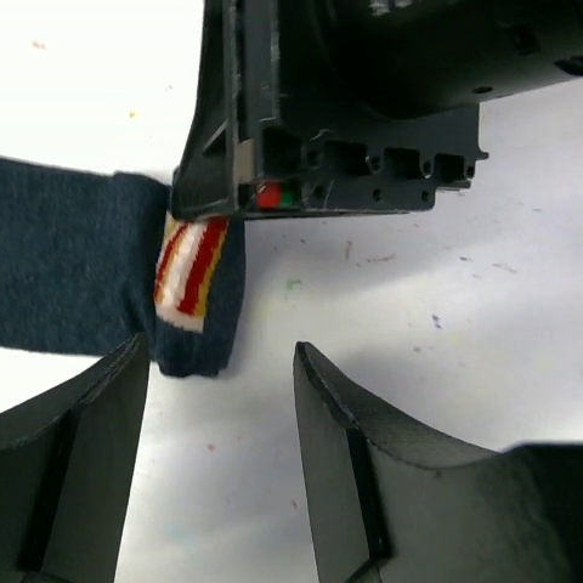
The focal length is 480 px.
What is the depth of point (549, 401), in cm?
21.6
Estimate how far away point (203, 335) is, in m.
0.190
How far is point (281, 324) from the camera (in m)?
0.212
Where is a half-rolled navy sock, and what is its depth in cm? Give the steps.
Pixel: (11, 254)
Edge pixels: (51, 352), (79, 173)
Size in pixels = sqrt((79 - 51)**2 + (352 - 173)**2) = 181 px
True size ~ 7.9 cm
Distance = focal length * true size / size in pixels = 480 * 7.9 / 181 = 21.0 cm
